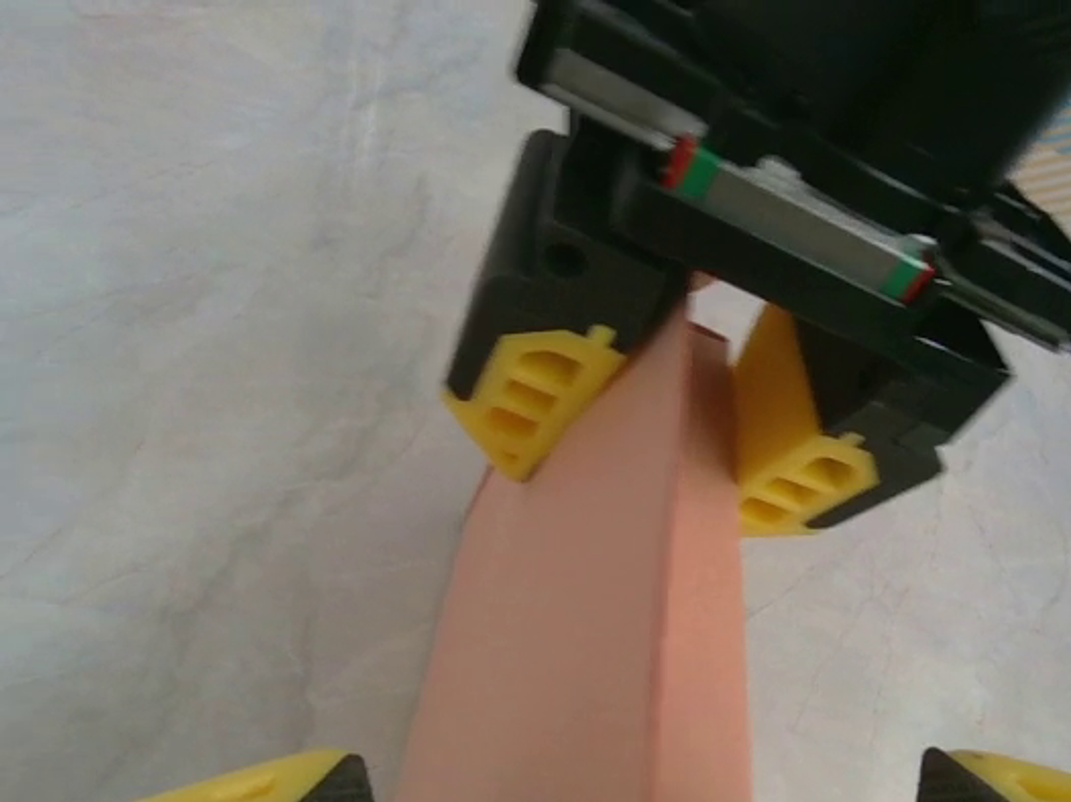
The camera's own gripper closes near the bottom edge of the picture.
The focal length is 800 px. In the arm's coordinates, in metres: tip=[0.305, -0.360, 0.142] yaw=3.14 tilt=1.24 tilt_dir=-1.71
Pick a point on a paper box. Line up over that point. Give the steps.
Paper box: pixel (591, 693)
Where the gripper would land: (647, 793)
Error right in the picture ≈ -0.007 m
Error up in the picture ≈ 0.011 m
Picture right, in the arm's axes = (cos(yaw), sin(yaw)) = (cos(3.14), sin(3.14)) = (-1.000, 0.002)
Picture up, in the arm's axes = (-sin(yaw), cos(yaw)) = (-0.002, -1.000)
Move = error right × picture right + error up × picture up = -0.007 × (-1.000, 0.002) + 0.011 × (-0.002, -1.000) = (0.007, -0.011) m
Goal = tip + move = (0.305, -0.360) + (0.007, -0.011) = (0.312, -0.371) m
Distance to move = √(0.007² + (-0.011)²) = 0.013 m
Lined up before moving (within 0.02 m)? 0.013 < 0.02, so yes
